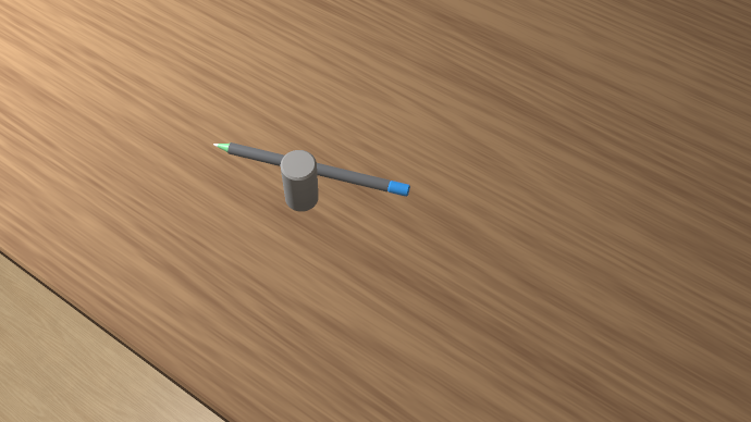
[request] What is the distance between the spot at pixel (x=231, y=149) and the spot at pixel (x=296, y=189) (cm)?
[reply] 6.9 cm
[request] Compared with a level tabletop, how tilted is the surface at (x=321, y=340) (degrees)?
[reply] 0°
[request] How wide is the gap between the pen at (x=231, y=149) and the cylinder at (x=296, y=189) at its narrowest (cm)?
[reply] 0.7 cm
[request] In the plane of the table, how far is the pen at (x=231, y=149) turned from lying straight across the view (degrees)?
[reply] 14°
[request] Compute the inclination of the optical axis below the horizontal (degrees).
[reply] 61°
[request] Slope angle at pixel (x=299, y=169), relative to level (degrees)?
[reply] 0°
